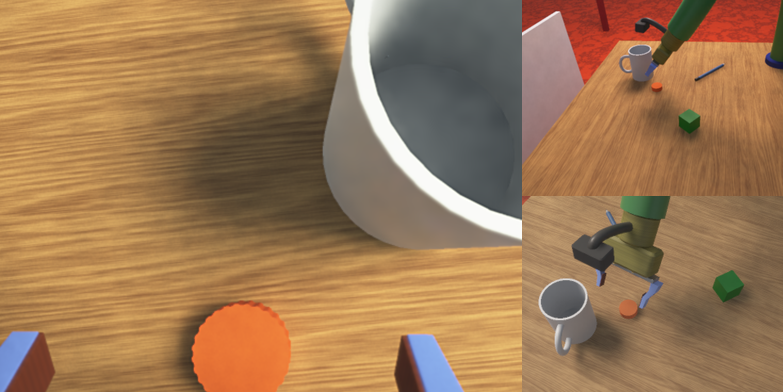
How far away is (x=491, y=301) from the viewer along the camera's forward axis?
6.73 inches

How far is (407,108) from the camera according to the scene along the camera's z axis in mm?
178

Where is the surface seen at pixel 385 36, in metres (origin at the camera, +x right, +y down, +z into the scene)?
(0.038, -0.048, 0.144)

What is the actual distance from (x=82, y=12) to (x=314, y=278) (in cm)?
14.1

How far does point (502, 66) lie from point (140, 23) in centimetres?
13.7

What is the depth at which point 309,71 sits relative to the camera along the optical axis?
18.6 cm

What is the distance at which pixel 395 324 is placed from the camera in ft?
0.566

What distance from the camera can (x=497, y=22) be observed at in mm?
140

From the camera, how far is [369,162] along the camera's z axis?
0.100 m

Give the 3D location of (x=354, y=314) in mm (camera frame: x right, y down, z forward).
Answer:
(34, 43, 174)

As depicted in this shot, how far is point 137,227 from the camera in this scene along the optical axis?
7.24 inches

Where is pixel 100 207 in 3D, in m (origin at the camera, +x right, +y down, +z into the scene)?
(-0.061, 0.004, 0.186)

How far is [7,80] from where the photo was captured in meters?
0.195

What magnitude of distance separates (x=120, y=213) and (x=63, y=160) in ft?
0.102

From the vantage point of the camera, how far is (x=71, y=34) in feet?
0.641
